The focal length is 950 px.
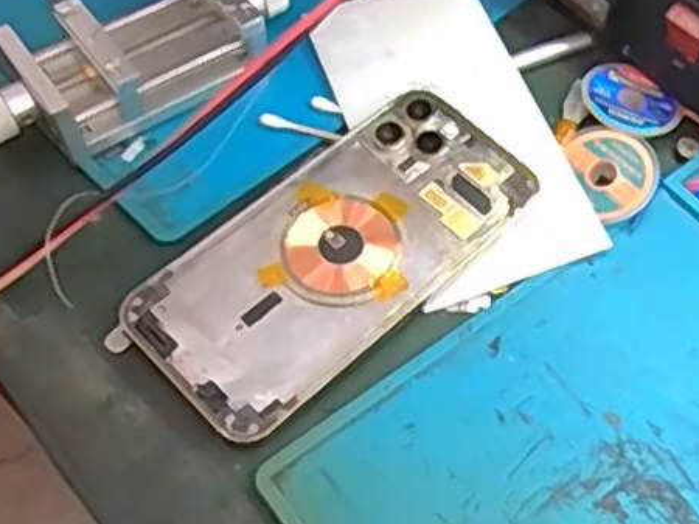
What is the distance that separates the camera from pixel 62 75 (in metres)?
0.422

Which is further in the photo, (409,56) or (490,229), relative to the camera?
(409,56)

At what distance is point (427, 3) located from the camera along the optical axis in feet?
1.446

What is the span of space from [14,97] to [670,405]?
0.285 m

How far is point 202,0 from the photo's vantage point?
0.432m

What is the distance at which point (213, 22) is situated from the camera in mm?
432

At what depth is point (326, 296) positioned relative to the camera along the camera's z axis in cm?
36.3

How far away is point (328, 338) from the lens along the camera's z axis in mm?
353

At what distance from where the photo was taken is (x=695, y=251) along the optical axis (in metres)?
0.374

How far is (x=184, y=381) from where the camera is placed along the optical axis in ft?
1.144

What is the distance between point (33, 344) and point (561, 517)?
0.205 metres

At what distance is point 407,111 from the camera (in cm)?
40.2

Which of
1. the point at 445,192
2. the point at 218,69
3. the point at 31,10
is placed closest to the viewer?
the point at 445,192

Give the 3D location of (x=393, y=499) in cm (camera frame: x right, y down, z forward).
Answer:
(1.6, 8.1, 32.6)

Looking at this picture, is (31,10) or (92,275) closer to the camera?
(92,275)

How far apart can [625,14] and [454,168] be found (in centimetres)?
10.5

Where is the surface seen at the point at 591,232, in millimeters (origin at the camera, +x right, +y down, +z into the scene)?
(98, -12, 377)

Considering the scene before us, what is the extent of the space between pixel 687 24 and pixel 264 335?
8.24 inches

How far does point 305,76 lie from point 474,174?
0.090m

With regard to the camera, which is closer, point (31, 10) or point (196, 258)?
point (196, 258)

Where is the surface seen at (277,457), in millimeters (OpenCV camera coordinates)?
(-24, 68, 336)

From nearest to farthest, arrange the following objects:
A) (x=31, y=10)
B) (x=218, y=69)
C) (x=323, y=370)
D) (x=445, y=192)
(x=323, y=370) < (x=445, y=192) < (x=218, y=69) < (x=31, y=10)

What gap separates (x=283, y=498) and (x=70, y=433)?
0.081 meters
